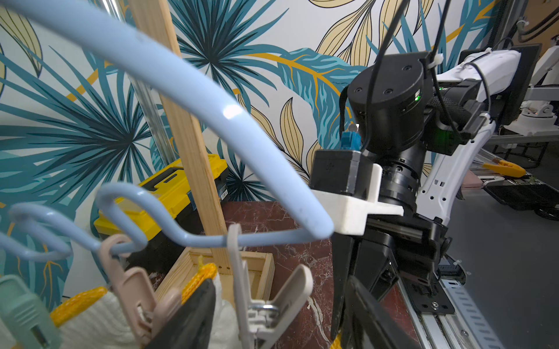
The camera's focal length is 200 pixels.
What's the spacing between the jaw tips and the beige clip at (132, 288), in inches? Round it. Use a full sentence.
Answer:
The distance from the fingertips to the beige clip at (132, 288) is 3 inches.
